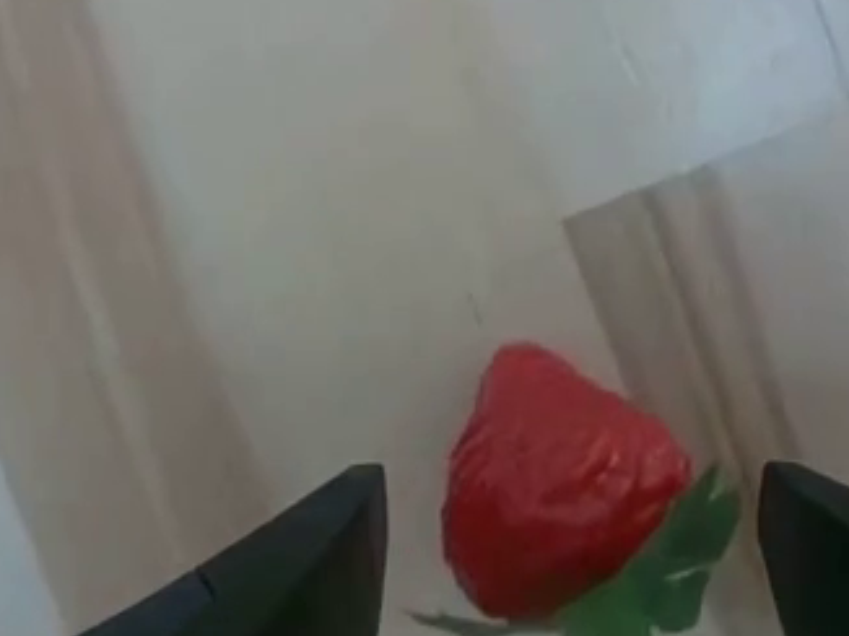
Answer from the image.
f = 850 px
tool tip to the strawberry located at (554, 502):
2 cm
